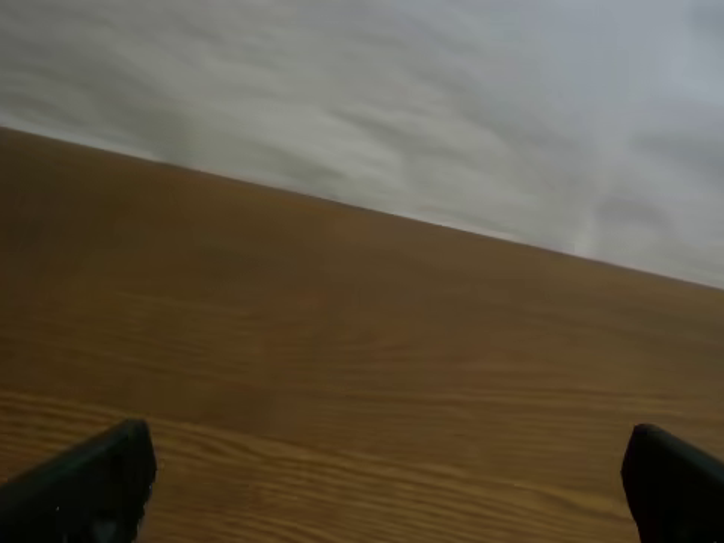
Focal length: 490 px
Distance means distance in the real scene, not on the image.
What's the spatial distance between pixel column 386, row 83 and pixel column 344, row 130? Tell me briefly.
~0.075 metres
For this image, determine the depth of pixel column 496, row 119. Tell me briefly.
Roughly 0.577 metres.
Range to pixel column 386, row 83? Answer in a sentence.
Pixel column 386, row 83 sits about 0.570 metres away.
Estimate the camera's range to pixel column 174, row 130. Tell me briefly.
Somewhere near 0.622 metres.
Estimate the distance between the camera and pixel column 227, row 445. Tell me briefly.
Approximately 0.295 metres.
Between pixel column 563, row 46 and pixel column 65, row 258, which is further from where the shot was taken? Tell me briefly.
Probably pixel column 563, row 46.
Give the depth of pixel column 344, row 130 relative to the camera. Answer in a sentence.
Pixel column 344, row 130 sits about 0.601 metres away.
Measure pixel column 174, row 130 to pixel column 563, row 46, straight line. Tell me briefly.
Close to 0.473 metres.
